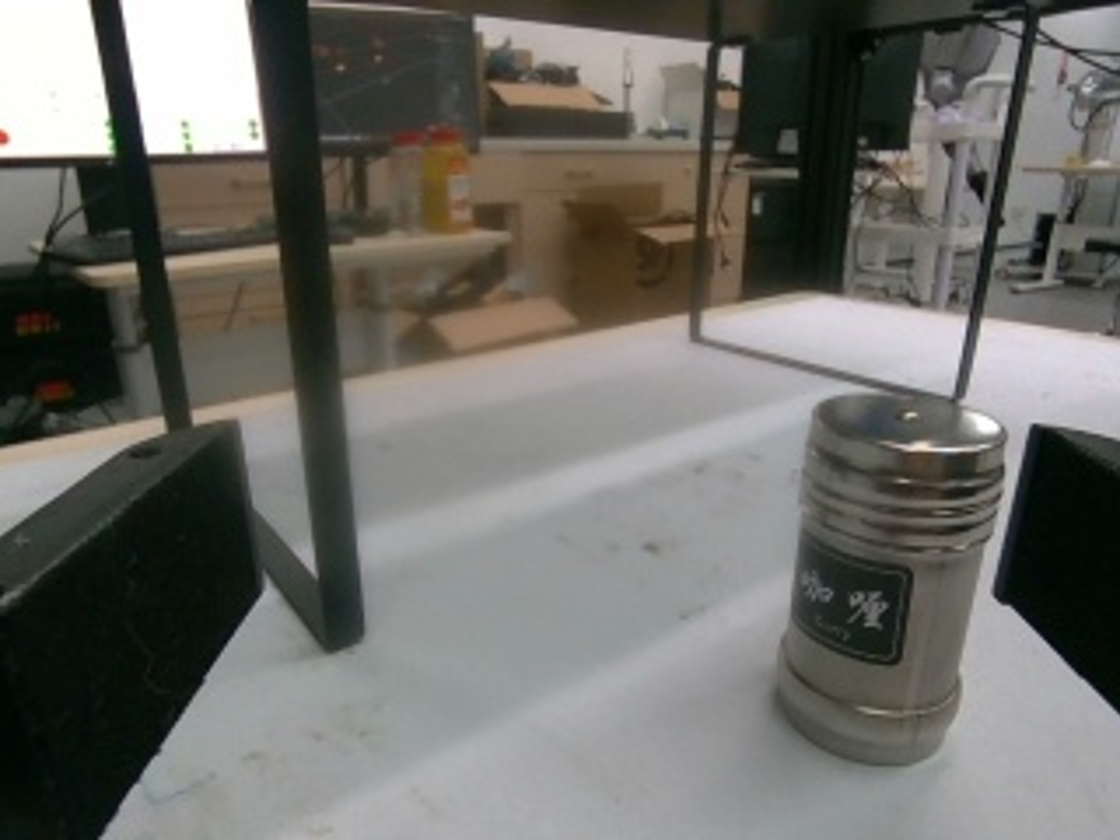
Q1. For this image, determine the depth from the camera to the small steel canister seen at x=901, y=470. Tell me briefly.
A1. Roughly 15 cm.

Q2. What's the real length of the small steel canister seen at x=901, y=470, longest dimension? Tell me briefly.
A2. Roughly 9 cm at its longest.

